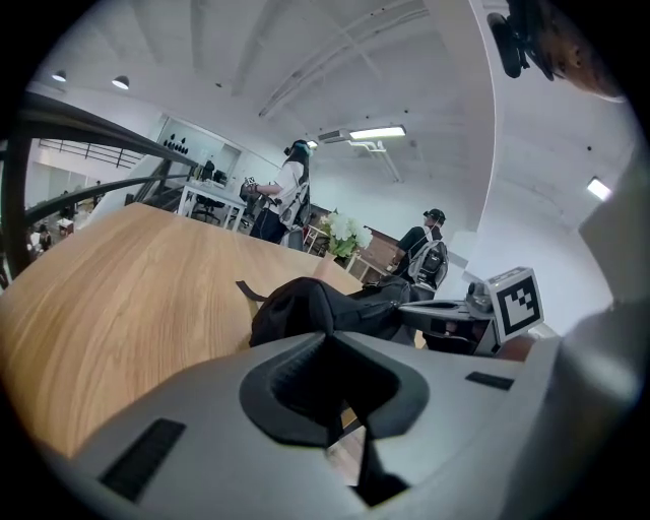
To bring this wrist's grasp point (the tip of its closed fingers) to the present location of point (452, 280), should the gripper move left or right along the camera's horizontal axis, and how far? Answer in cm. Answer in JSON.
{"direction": "right", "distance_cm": 217.6}

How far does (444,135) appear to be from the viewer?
5.528 feet

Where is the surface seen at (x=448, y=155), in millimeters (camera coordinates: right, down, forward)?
(2231, -1865, 2025)

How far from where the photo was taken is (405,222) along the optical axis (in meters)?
3.013

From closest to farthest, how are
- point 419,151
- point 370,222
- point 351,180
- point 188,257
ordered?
1. point 188,257
2. point 419,151
3. point 370,222
4. point 351,180

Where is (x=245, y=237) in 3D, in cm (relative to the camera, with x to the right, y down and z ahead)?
(-37.6, -9.9, 66.7)

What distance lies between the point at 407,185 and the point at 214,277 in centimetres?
390.3

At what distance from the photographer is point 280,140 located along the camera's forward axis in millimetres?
4535

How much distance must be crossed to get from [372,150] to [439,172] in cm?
151.1

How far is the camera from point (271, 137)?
4.363 metres

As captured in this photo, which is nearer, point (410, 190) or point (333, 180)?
point (410, 190)

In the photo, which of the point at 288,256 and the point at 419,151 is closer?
the point at 288,256

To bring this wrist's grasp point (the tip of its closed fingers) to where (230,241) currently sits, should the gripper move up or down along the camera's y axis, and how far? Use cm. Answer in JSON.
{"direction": "up", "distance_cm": 12.1}

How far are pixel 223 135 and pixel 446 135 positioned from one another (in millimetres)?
5853

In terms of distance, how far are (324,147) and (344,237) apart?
499.5 centimetres

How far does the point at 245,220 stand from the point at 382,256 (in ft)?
11.893

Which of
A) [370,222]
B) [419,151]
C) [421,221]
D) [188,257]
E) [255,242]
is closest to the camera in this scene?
[188,257]

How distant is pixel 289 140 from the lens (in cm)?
466.5

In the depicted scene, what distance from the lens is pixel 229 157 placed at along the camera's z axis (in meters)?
4.130

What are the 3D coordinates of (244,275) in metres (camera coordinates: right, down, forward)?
(-0.222, 0.048, 0.388)

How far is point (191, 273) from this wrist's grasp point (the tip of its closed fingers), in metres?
0.347

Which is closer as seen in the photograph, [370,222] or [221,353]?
[221,353]

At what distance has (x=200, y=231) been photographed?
47.7 centimetres

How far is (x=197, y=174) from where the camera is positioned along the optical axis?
2130 mm

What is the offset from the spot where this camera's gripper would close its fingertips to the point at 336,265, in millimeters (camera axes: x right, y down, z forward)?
(69, -3, 942)

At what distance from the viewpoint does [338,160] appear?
4.545 m

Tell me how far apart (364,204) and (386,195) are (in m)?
0.615
